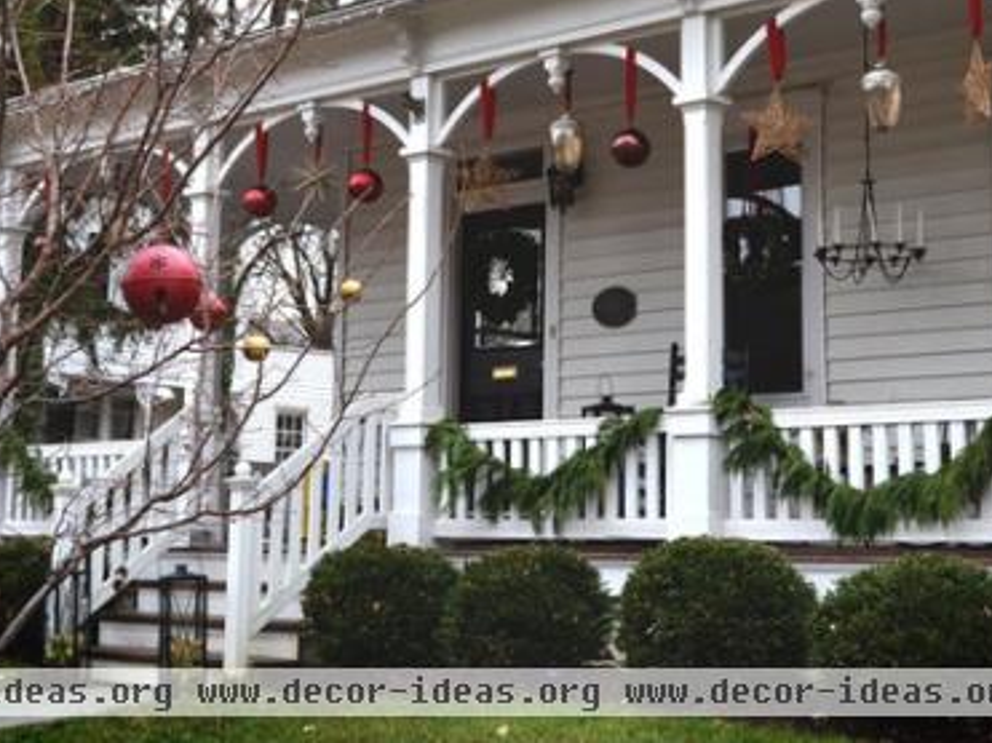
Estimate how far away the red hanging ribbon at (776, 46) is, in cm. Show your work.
Endpoints: (774, 15), (778, 85)
Real size ≈ 41.5 cm
Size in pixels = √((778 - 774)² + (85 - 15)²) = 70 px
Focal length ≈ 1650 px
Depth = focal length · real size / size in pixels = 1650 · 41.5 / 70 = 978.2 cm
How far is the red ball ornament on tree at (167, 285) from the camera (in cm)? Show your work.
Endpoints: (119, 285), (205, 285)
Real size ≈ 27.1 cm
Size in pixels = 205 - 119 = 86 px
Depth = focal length · real size / size in pixels = 1650 · 27.1 / 86 = 519.9 cm
